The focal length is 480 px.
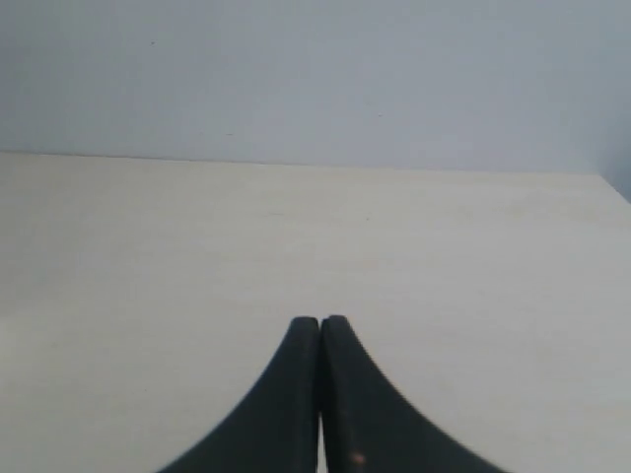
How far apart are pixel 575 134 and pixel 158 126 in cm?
58.1

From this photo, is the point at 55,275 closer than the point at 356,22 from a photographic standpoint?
Yes

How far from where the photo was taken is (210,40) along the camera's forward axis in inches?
24.68

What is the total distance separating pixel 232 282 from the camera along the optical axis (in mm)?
484

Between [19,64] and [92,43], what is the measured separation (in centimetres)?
10.9

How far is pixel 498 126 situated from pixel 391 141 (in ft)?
0.48

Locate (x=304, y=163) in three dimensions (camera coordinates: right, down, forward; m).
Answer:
(-0.014, -0.081, 0.713)

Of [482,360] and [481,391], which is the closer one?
[481,391]

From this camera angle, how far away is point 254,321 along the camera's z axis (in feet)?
1.44

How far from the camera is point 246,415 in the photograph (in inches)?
2.94

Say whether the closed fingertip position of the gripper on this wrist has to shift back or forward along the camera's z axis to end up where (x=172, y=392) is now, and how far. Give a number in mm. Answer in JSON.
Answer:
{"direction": "forward", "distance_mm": 253}

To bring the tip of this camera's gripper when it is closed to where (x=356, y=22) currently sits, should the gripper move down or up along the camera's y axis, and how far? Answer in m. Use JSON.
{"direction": "up", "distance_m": 0.277}

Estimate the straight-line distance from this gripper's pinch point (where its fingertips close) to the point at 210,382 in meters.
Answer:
0.29

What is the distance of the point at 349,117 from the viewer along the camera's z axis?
673mm

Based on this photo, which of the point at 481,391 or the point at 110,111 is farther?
the point at 110,111

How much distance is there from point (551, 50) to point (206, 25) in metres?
0.43

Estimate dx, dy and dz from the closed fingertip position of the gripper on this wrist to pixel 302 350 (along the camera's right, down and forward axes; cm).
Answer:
(-0.4, -0.7, -2.3)

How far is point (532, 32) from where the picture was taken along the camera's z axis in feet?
1.98

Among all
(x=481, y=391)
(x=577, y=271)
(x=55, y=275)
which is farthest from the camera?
(x=577, y=271)

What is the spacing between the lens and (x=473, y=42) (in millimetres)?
613

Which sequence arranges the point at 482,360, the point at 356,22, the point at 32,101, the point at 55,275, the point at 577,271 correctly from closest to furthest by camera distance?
the point at 482,360 < the point at 55,275 < the point at 577,271 < the point at 356,22 < the point at 32,101

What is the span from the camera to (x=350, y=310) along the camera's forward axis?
0.46 meters

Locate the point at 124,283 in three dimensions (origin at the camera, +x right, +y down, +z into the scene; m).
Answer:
(-0.185, 0.064, 0.479)

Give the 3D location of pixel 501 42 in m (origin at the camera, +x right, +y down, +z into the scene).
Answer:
(0.235, -0.219, 0.612)

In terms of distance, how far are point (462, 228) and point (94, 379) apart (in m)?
0.42

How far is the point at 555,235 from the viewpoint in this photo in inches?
22.73

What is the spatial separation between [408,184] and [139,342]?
40.8cm
